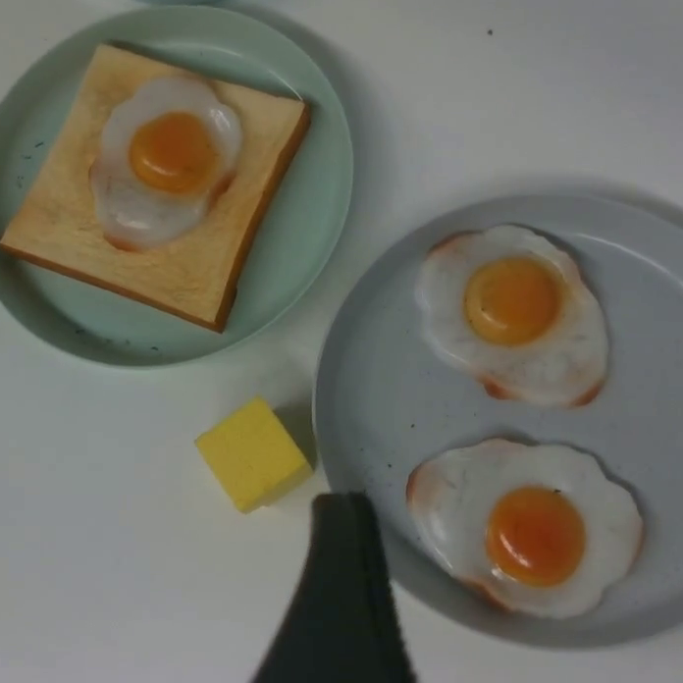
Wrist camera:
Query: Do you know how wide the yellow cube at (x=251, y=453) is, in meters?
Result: 0.034 meters
